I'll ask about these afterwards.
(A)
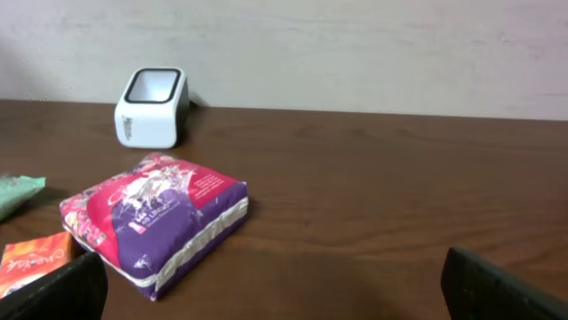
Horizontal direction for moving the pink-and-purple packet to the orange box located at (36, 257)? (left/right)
left
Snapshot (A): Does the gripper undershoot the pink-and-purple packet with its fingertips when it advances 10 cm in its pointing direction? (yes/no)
yes
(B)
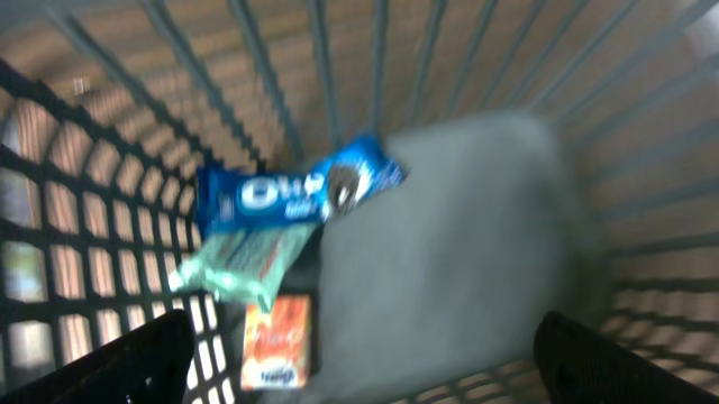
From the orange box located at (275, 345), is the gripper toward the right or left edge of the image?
right
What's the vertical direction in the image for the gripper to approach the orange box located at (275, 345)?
down
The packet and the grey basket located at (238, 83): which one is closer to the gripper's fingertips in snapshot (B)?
the grey basket
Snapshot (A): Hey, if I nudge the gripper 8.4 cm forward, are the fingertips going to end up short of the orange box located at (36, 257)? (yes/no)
yes
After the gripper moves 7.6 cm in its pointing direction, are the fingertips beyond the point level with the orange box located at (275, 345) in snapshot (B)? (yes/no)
no
